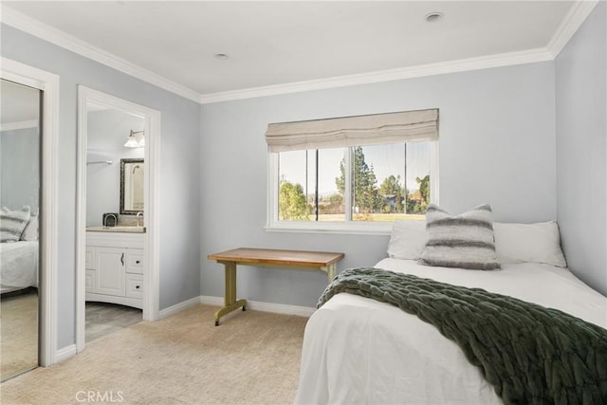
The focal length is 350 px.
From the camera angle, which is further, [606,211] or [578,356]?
[606,211]

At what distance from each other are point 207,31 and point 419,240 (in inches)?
89.2

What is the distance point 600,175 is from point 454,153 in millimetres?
1220

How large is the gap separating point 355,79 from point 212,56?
137cm

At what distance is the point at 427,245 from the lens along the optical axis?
8.55 feet

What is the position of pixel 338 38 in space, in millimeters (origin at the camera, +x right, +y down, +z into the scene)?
(264, -1250, 2695)

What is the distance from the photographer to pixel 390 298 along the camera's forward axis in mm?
1483

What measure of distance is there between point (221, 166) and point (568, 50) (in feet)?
10.9

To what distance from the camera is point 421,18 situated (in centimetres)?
241

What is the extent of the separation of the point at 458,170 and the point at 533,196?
24.5 inches

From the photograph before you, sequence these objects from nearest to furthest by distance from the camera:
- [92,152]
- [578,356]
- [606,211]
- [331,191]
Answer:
[578,356]
[606,211]
[331,191]
[92,152]

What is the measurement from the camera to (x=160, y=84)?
3.57m

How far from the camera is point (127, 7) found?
2268 millimetres

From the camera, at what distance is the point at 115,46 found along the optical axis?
2.83 m

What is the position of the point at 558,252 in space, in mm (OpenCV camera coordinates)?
(1869, 369, 2596)

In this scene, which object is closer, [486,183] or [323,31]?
[323,31]

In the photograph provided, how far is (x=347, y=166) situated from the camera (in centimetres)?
364

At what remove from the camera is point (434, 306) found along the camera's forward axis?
1.38m

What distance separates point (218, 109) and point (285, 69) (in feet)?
3.72

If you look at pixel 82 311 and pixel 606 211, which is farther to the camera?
pixel 82 311

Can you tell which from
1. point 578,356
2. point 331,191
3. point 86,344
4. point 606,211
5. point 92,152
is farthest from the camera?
point 92,152

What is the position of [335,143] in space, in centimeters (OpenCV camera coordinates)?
(32, -59, 357)

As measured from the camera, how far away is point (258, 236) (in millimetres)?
3906
